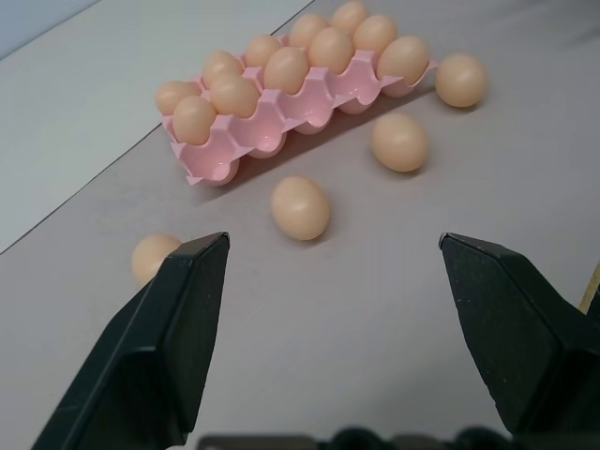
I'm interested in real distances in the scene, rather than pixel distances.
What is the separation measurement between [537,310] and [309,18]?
13.89 inches

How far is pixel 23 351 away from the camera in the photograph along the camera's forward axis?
0.26 meters

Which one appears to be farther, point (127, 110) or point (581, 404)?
point (127, 110)

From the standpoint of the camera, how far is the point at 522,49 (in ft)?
1.07

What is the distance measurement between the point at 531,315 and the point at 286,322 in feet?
0.57

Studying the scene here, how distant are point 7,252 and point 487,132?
41.0 centimetres

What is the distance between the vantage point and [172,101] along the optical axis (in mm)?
326

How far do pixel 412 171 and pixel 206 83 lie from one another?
0.670ft

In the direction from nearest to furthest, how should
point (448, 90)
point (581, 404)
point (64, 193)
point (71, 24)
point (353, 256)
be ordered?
point (581, 404)
point (353, 256)
point (448, 90)
point (64, 193)
point (71, 24)

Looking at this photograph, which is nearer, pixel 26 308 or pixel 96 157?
pixel 26 308

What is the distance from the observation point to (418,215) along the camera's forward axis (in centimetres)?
25.2

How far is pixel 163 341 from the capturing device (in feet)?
0.20

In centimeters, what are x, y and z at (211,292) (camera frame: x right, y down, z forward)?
(-2.1, 1.5, 8.6)

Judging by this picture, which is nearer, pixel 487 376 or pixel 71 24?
pixel 487 376

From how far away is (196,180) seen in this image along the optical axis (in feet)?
0.92

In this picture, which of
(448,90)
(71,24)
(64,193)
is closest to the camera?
(448,90)

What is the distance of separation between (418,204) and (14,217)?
35.9cm

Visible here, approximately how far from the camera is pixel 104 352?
0.06 m

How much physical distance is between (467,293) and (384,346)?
0.12 meters

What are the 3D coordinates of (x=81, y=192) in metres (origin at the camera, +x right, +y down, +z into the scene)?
(-0.204, -0.032, 0.341)

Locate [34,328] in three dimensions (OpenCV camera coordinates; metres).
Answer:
(-0.193, 0.074, 0.264)

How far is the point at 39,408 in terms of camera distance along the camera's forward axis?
0.23 m

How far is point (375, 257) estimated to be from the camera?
0.24 metres
